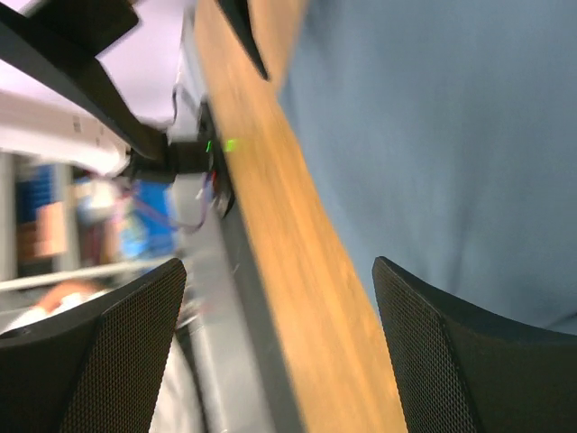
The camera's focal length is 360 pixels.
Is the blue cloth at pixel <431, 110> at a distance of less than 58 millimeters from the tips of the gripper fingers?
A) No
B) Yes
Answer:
A
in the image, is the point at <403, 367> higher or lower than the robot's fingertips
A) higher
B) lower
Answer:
B
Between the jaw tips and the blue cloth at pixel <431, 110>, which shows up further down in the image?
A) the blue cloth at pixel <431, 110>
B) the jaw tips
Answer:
B
